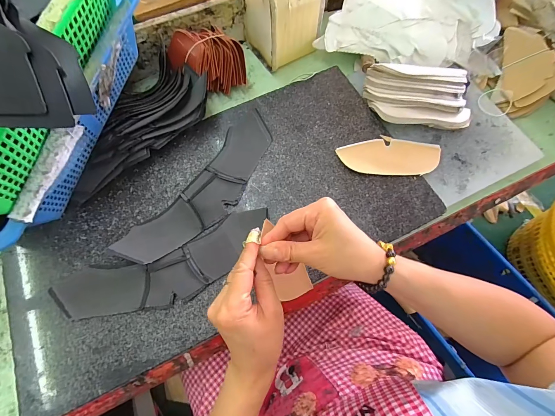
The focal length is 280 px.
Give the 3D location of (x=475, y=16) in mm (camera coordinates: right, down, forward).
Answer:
(388, -376, 545)

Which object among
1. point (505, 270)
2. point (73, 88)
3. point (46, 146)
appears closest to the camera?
point (73, 88)

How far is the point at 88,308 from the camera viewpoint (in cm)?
38.3

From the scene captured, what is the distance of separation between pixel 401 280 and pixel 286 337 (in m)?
0.320

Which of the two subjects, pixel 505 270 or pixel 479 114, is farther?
pixel 505 270

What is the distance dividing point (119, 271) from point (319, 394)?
0.321m

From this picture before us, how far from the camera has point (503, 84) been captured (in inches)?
20.52

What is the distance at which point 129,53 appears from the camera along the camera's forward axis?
44.9 centimetres

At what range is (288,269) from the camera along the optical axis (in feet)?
0.954

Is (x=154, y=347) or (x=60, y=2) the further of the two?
(x=154, y=347)

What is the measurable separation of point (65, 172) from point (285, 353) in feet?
1.468

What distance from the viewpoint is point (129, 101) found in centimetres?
48.5

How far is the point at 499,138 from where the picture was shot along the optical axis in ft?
1.537

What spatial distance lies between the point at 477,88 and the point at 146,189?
24.08 inches

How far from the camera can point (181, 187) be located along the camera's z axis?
0.450 m

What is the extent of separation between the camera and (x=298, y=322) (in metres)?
0.512

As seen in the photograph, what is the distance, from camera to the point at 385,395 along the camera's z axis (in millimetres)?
277

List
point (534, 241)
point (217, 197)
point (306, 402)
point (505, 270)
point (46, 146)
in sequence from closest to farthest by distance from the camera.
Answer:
point (46, 146) → point (306, 402) → point (217, 197) → point (505, 270) → point (534, 241)

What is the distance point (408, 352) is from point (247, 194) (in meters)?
0.345

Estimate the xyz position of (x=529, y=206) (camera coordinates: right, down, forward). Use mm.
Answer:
(1113, -5, 1228)

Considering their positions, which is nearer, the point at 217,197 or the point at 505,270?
the point at 217,197

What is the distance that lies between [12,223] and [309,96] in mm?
466

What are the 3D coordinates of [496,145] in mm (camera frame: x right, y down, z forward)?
(364, -103, 462)
